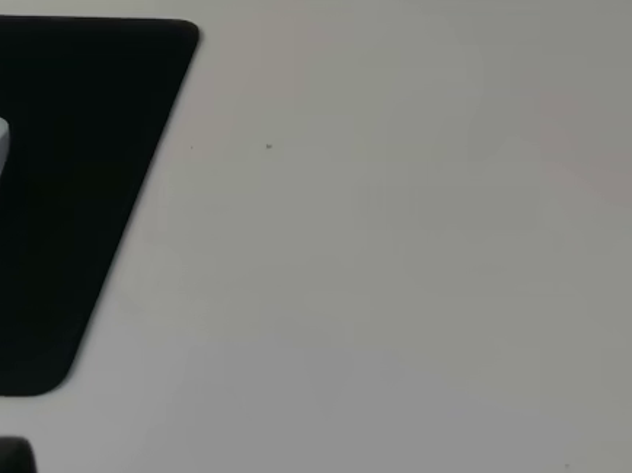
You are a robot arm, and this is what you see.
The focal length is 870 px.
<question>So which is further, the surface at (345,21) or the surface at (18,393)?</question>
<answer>surface at (345,21)</answer>
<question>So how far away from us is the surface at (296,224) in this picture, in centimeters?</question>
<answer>50.3</answer>
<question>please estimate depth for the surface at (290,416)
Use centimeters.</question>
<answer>42.2</answer>
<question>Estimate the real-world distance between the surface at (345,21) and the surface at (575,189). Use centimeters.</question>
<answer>22.0</answer>
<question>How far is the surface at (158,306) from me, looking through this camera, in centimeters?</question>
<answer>47.3</answer>
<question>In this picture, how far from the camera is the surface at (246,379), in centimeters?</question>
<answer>43.8</answer>
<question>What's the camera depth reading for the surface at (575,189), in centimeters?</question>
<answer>50.3</answer>
